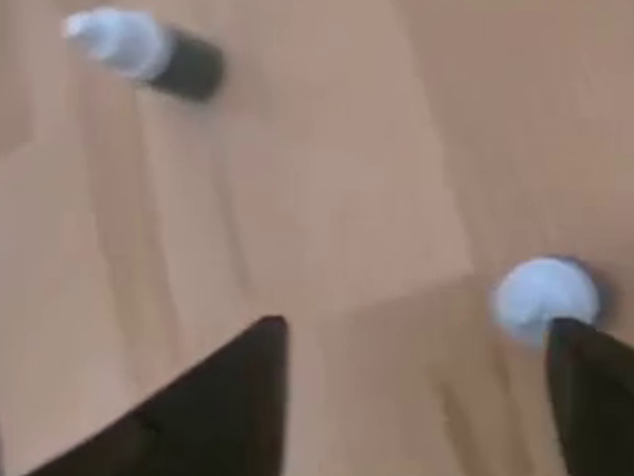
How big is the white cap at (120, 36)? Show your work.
Physical size ≈ 2.5 cm
Opposite edges: (76, 14), (168, 60)
Size in pixels = √((168 − 76)² + (60 − 14)²) = 103 px
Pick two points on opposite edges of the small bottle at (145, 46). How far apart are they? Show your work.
Physical size ≈ 1.6 cm
Opposite edges: (132, 76), (157, 22)
Size in pixels = √((157 − 132)² + (76 − 22)²) = 60 px
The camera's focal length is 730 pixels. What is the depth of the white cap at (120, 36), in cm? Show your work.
Distance = focal length × physical size / size in pixels = 730 × 2.5 / 103 = 17.7 cm
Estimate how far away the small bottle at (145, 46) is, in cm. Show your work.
Distance = focal length × physical size / size in pixels = 730 × 1.6 / 60 = 19.5 cm
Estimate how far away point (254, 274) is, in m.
0.210
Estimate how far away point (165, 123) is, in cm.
22.9
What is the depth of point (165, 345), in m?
0.223
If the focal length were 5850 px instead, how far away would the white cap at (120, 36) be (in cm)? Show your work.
Distance = focal length × physical size / size in pixels = 5850 × 2.5 / 103 = 142.0 cm
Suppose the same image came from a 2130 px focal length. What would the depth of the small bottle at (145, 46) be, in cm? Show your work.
Distance = focal length × physical size / size in pixels = 2130 × 1.6 / 60 = 56.8 cm
